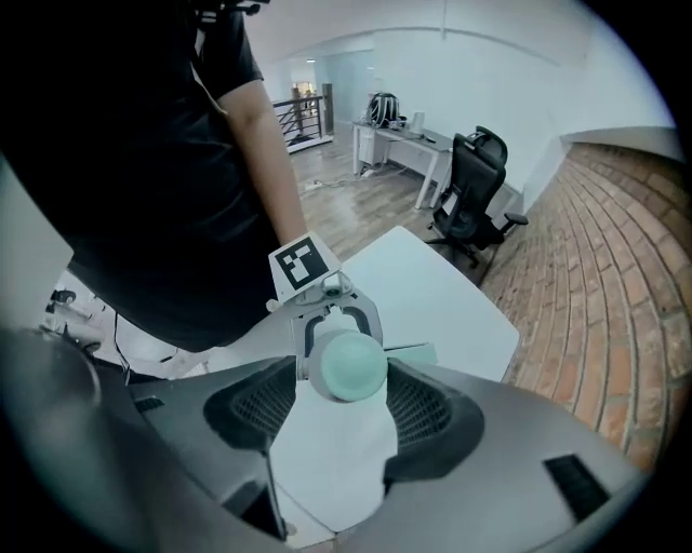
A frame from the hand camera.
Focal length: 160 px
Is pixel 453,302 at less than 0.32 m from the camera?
No.
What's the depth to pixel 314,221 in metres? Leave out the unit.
1.74
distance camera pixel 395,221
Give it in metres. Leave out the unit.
1.71
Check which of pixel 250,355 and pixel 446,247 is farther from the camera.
pixel 446,247
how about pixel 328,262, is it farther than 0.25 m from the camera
No.
